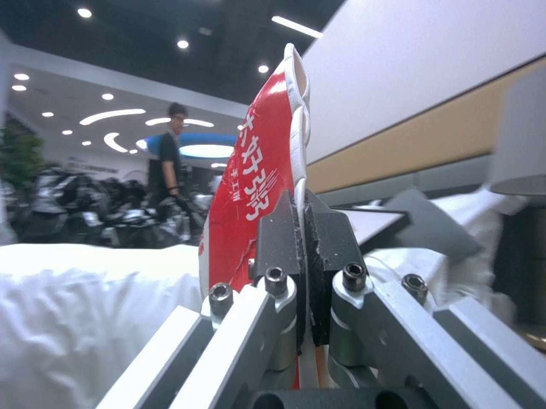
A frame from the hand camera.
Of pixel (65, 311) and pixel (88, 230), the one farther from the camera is pixel (88, 230).
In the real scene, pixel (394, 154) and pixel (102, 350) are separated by 61.4 inches, point to point.
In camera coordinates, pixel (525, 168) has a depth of 30.3 inches.
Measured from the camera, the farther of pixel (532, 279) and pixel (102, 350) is pixel (532, 279).
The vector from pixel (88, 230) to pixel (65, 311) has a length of 21.0 inches.
